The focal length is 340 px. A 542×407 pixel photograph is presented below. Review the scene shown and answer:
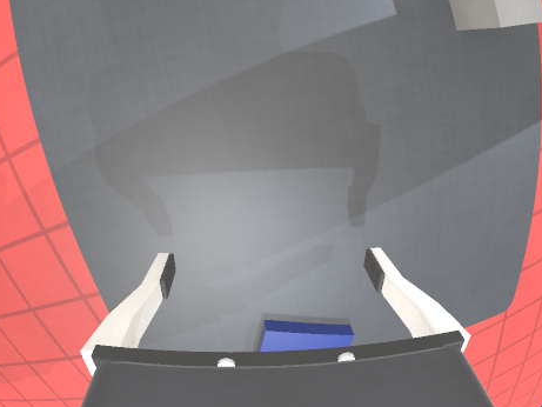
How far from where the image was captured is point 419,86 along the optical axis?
0.500 feet

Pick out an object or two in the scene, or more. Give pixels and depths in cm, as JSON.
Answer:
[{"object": "block", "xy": [495, 7], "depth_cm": 10.8}]

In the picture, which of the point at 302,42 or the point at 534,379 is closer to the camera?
the point at 302,42

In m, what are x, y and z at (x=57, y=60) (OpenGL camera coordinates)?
(-0.100, 0.067, -0.130)

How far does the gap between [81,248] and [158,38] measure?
0.117 metres

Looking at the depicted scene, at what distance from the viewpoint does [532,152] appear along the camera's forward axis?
173 millimetres

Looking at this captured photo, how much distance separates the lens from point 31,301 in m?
0.178

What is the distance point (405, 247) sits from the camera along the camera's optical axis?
0.187 metres

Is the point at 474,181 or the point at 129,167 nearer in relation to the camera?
the point at 129,167

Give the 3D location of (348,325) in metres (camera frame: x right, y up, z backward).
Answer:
(0.049, -0.076, -0.204)

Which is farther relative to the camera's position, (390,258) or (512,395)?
(512,395)

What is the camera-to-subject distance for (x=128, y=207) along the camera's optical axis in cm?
16.1

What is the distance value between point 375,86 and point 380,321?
14.4 centimetres

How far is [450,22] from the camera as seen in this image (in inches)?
5.54

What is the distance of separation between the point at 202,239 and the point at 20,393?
24.4 cm

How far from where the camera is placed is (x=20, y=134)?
14.0cm

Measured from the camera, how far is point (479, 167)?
17.3 cm

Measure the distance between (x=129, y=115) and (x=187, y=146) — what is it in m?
0.031
